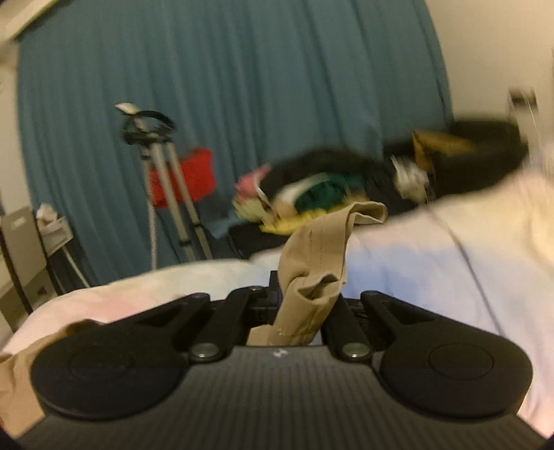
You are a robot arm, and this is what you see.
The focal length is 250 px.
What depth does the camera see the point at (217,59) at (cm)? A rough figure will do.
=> It's about 122cm away.
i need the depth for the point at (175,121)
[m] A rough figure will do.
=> I'd say 1.29m.
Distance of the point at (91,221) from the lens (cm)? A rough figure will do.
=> About 138cm from the camera.
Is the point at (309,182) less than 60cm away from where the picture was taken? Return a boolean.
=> False
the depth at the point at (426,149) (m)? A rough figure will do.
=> Roughly 1.17m.
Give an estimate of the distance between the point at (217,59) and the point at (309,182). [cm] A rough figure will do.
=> It's about 89cm.
